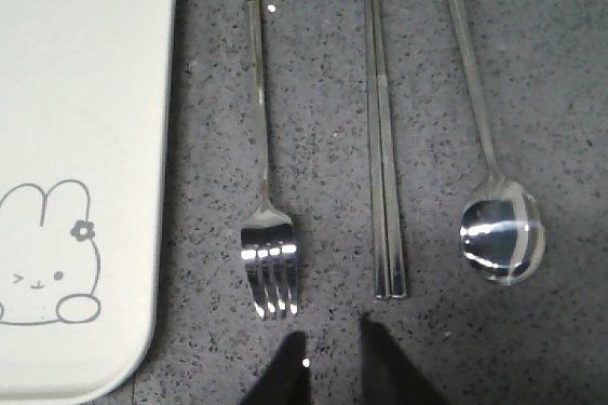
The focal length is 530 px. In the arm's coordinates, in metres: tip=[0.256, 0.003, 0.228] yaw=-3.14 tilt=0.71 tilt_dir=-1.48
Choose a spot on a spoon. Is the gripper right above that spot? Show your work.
Spoon: pixel (502, 235)
Where the gripper would land: (358, 391)
Gap right in the image ≈ 0.065 m
Gap up in the image ≈ 0.064 m
Image right, in the arm's axes = (cos(yaw), sin(yaw)) = (cos(-3.14), sin(-3.14)) = (-1.000, -0.002)
Image up, in the arm's axes = (-sin(yaw), cos(yaw)) = (0.002, -1.000)
Move = gap right * image right + gap up * image up = 0.065 * (-1.000, -0.002) + 0.064 * (0.002, -1.000) = (-0.065, -0.064) m
New position = tip + move = (0.256, 0.003) + (-0.065, -0.064) = (0.191, -0.061) m
Distance to move = sqrt((-0.065)^2 + (-0.064)^2) = 0.091 m
Lined up (within 0.02 m)? 0.091 >= 0.02, so no
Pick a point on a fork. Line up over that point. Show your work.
Fork: pixel (270, 246)
Where the gripper would land: (358, 391)
Gap right in the image ≈ -0.037 m
Gap up in the image ≈ 0.061 m
Image right, in the arm's axes = (cos(yaw), sin(yaw)) = (cos(-3.14), sin(-3.14)) = (-1.000, -0.002)
Image up, in the arm's axes = (-sin(yaw), cos(yaw)) = (0.002, -1.000)
Move = gap right * image right + gap up * image up = -0.037 * (-1.000, -0.002) + 0.061 * (0.002, -1.000) = (0.037, -0.061) m
New position = tip + move = (0.256, 0.003) + (0.037, -0.061) = (0.293, -0.058) m
Distance to move = sqrt(0.037^2 + (-0.061)^2) = 0.071 m
Lined up before moving (within 0.02 m)? 0.071 >= 0.02, so no
